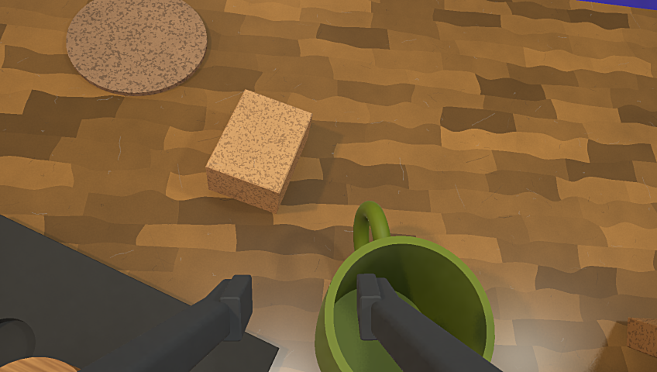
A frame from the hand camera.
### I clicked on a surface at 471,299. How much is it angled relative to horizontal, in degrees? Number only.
89

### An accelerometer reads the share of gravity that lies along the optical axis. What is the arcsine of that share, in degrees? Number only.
63

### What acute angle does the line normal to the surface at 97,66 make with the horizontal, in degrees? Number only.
90

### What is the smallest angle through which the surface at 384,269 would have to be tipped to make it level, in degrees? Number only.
86

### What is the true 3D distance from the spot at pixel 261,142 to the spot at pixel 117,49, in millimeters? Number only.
143

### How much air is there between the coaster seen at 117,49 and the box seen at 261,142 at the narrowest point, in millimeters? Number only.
52

